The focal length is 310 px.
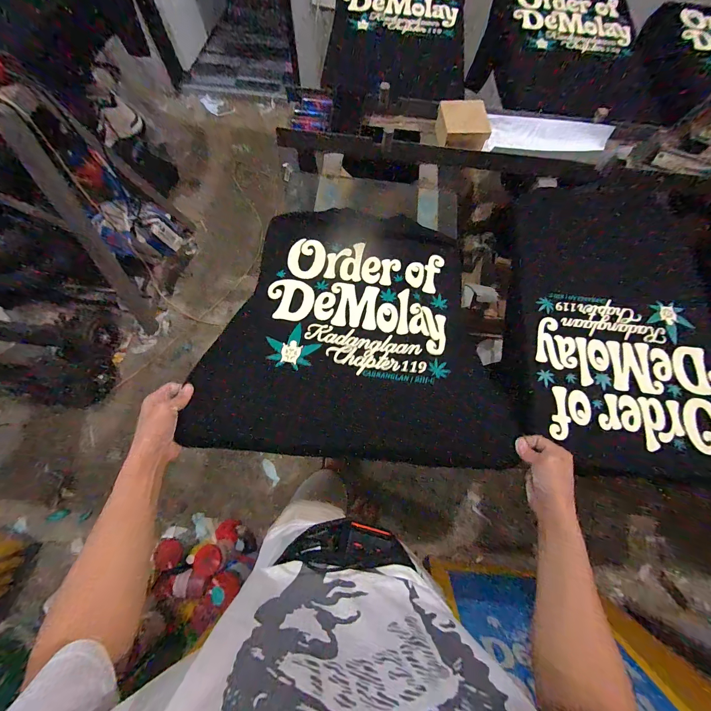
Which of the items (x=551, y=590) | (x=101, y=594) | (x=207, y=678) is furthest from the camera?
(x=551, y=590)

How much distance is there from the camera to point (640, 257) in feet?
2.32

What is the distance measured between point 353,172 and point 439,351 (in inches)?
21.12

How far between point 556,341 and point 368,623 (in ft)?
1.95

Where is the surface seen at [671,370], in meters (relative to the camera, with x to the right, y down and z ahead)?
(0.625, 0.031, 0.618)

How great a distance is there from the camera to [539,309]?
2.182 ft

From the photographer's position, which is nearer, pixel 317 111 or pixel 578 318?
pixel 578 318

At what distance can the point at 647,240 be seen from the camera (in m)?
0.70

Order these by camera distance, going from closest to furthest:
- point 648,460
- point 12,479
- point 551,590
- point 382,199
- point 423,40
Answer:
point 12,479 < point 551,590 < point 648,460 < point 382,199 < point 423,40

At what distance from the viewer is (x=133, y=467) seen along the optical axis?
0.41 m

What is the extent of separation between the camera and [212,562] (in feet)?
1.36

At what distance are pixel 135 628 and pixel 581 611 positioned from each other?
51.3cm

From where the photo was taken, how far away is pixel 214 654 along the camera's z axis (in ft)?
0.84

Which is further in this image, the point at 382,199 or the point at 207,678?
the point at 382,199

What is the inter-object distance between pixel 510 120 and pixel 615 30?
1.840 feet

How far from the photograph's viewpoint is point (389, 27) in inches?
39.07

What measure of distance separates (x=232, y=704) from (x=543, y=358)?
0.66m

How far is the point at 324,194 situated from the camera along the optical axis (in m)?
0.75

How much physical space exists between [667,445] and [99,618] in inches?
34.85

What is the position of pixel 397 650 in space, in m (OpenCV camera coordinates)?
(0.040, 0.285, 0.302)

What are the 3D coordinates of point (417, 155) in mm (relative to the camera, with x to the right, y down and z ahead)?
(161, -524, 819)

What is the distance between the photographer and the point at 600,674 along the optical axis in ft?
1.10

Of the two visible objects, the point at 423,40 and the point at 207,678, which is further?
the point at 423,40
